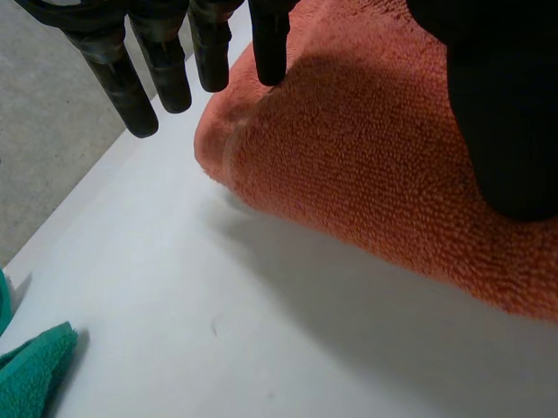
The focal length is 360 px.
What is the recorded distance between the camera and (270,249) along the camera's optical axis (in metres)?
0.181

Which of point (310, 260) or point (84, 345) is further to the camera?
point (84, 345)

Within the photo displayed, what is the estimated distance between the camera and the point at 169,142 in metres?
0.384

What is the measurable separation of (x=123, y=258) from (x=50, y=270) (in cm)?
15.4

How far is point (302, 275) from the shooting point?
16.0 centimetres

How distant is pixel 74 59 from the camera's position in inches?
21.31

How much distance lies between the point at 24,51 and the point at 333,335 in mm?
601

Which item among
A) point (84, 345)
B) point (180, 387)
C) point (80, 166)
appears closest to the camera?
point (180, 387)

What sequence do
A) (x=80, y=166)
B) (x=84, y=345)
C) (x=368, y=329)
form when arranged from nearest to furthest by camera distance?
(x=368, y=329) < (x=84, y=345) < (x=80, y=166)

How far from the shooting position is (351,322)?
5.28 inches

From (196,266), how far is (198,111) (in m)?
0.232

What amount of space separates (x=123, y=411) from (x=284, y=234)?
0.385 feet

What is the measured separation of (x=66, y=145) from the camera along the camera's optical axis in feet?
1.844

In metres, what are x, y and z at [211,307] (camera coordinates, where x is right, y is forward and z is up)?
(-0.034, 0.178, -0.050)

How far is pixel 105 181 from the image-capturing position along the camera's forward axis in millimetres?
462

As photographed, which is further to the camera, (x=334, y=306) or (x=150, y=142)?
(x=150, y=142)

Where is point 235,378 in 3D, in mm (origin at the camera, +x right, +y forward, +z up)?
(-18, 144, -70)

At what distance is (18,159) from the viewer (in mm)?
532

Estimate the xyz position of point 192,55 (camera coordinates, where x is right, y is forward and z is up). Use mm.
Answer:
(-153, 626, 271)

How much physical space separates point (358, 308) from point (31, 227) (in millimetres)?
600

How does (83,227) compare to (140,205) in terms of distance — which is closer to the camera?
(140,205)

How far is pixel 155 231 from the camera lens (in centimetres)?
26.8

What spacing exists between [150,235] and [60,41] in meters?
0.435
